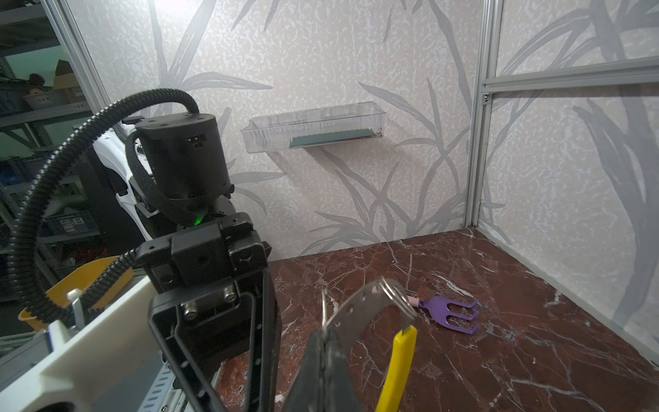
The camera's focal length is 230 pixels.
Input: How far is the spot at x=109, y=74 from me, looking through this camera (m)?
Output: 0.610
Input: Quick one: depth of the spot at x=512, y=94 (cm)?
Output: 57.1
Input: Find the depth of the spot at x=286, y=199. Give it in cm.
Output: 75.2
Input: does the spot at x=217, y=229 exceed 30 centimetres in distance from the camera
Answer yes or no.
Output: no
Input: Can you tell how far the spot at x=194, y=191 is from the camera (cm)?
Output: 17.5
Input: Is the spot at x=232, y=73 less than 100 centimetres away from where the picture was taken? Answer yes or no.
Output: yes
